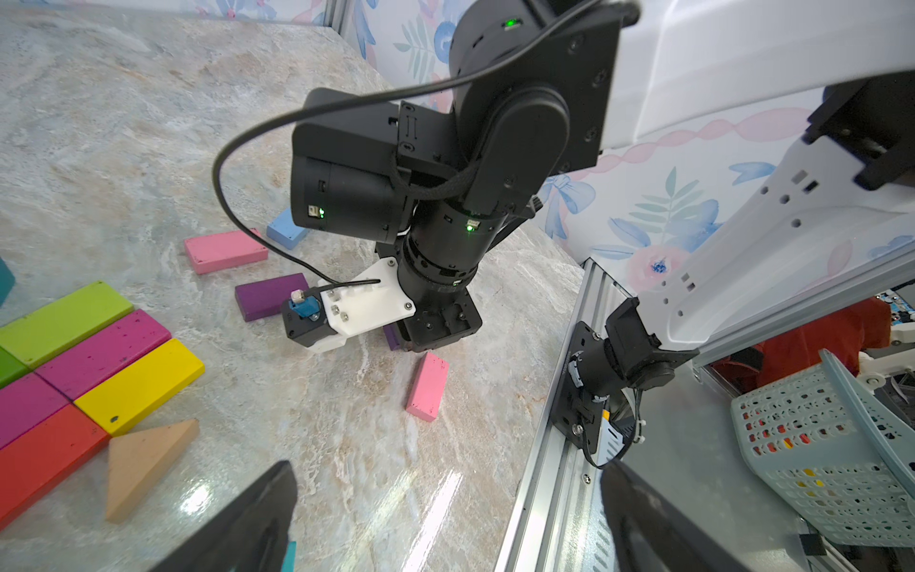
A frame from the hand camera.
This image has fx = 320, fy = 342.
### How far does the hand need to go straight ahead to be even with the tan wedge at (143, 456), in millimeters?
About 66 mm.

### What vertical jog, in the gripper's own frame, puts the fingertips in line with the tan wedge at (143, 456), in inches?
3.2 in down.

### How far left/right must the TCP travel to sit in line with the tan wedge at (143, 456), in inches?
7.2 in left.

